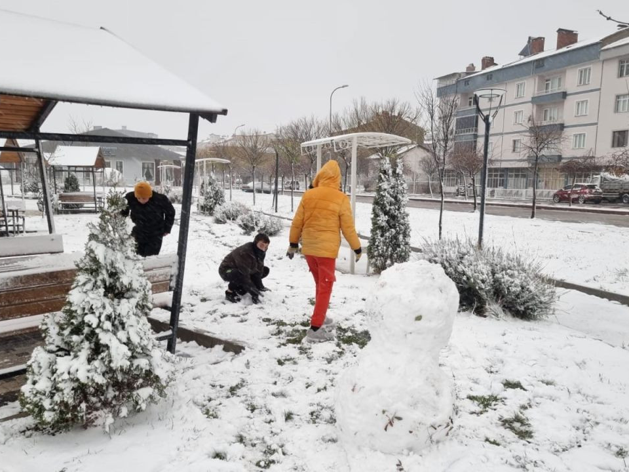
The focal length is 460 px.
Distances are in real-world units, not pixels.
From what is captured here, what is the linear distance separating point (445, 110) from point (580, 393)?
14445 millimetres

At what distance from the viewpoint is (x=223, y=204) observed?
18.0m

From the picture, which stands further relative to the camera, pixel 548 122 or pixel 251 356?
pixel 548 122

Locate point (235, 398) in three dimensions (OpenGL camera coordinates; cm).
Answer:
(-60, -124, -353)

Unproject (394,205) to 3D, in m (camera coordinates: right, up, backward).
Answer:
(1.50, 0.57, -8.48)

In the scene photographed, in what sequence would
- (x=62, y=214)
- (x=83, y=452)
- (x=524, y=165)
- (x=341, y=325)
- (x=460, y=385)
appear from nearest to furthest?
(x=83, y=452) → (x=460, y=385) → (x=341, y=325) → (x=62, y=214) → (x=524, y=165)

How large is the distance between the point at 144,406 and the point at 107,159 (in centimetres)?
5371

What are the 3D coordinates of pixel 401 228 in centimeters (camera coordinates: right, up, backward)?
(163, 14, -846)

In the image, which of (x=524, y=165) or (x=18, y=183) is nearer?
(x=524, y=165)

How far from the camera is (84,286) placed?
2.86 metres

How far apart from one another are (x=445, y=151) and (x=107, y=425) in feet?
45.4

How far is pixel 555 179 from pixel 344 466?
1713 inches

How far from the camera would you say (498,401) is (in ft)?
11.5

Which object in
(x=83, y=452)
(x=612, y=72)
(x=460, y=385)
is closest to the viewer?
(x=83, y=452)

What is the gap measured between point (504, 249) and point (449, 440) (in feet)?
32.9

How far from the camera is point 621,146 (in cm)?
3381

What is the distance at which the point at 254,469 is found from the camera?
269 centimetres

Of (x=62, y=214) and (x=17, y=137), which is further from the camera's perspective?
(x=62, y=214)

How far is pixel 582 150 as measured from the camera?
3754 centimetres

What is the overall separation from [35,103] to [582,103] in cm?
4273

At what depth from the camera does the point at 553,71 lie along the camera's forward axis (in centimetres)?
4010

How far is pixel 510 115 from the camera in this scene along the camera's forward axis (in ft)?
146

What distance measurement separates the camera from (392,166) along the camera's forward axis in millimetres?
8662
